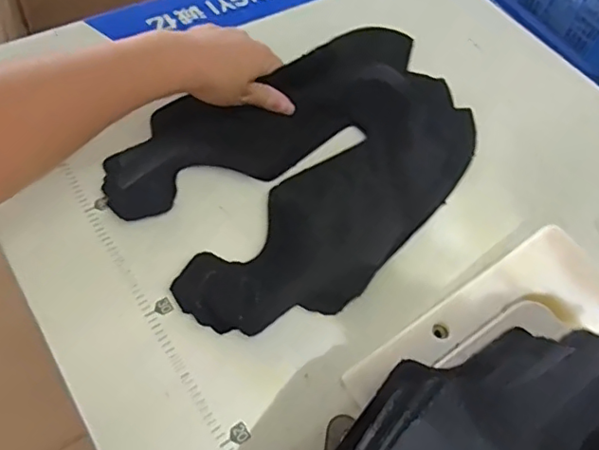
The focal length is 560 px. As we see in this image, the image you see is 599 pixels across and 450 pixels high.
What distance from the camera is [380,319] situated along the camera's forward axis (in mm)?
391

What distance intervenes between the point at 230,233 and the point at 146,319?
87mm

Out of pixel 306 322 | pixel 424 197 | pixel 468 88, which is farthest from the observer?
pixel 468 88

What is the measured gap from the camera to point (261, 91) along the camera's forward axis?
0.472 metres

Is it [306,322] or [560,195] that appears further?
[560,195]

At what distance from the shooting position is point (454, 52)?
0.557 m

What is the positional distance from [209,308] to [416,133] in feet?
0.775

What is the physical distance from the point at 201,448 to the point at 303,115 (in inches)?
11.17

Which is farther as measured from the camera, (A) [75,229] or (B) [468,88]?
(B) [468,88]

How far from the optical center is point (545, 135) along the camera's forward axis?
1.654ft

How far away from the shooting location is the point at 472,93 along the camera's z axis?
52.8cm

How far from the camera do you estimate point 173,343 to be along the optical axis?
0.369m

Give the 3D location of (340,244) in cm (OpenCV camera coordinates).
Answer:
(3.1, 1.4, 41.7)

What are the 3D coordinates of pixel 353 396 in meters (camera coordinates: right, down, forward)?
(0.035, 0.111, 0.363)

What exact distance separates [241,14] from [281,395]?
0.393 m

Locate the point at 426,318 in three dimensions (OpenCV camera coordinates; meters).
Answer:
(0.088, 0.064, 0.386)

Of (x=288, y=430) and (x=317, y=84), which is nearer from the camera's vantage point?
(x=288, y=430)

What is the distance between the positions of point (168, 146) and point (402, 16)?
293 millimetres

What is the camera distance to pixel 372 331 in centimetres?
38.7

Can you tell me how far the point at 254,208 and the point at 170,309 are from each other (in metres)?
0.101

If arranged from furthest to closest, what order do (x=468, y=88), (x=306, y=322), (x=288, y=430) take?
(x=468, y=88), (x=306, y=322), (x=288, y=430)

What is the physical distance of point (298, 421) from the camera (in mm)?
352

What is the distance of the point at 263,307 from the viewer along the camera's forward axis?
1.268 feet
